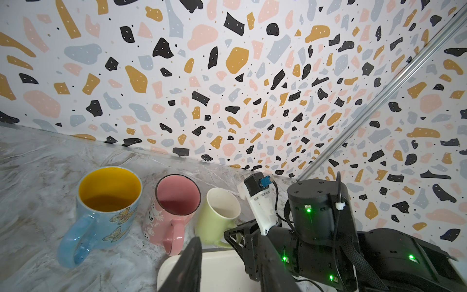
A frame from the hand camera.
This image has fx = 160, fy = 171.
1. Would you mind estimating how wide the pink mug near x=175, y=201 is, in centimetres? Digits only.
7.3
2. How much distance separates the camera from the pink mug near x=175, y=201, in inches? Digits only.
14.3
